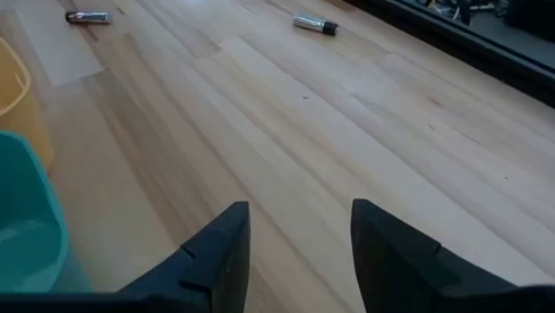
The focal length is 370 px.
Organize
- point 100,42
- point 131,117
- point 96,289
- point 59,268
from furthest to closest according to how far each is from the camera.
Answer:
point 100,42, point 131,117, point 96,289, point 59,268

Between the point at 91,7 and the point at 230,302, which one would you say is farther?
the point at 91,7

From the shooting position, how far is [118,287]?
17.6 centimetres

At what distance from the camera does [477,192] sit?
223 millimetres

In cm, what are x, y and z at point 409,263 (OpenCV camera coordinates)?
(2.4, 2.0, 7.0)

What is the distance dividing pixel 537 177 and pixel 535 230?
0.139 feet

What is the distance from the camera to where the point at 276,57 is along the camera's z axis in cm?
31.8

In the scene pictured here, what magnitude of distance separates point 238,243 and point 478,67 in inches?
11.81

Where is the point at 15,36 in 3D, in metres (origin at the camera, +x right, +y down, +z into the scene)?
(-0.248, -0.113, 0.336)

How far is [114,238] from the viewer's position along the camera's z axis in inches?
7.63

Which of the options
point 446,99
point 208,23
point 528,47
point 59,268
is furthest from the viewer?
point 528,47

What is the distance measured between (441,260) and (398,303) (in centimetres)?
1.3

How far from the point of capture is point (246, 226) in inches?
3.72

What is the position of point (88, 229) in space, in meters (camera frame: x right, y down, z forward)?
(-0.103, 0.040, 0.197)

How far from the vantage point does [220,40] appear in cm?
33.6

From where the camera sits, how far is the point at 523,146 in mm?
251

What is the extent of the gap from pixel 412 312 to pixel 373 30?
32.7 centimetres

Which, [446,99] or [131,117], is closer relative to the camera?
[131,117]

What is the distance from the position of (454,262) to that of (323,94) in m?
0.22

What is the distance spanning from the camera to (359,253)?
96 millimetres

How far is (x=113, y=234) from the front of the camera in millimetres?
196

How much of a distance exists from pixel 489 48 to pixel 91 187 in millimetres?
310

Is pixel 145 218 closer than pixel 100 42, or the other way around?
pixel 145 218
